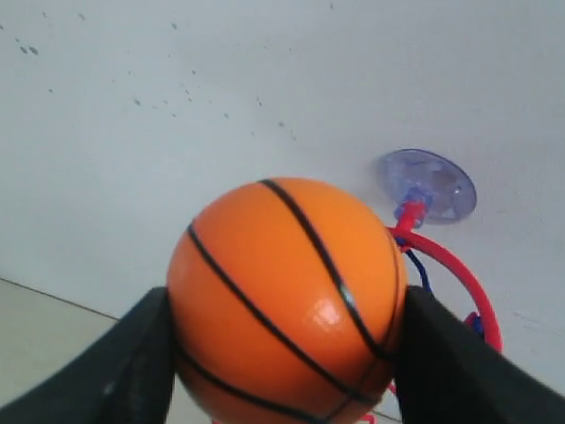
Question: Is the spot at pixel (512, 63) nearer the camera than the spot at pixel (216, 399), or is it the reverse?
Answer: the spot at pixel (216, 399)

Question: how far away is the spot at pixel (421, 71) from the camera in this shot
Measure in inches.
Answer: about 8.0 inches

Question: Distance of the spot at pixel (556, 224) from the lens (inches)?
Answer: about 8.9 inches

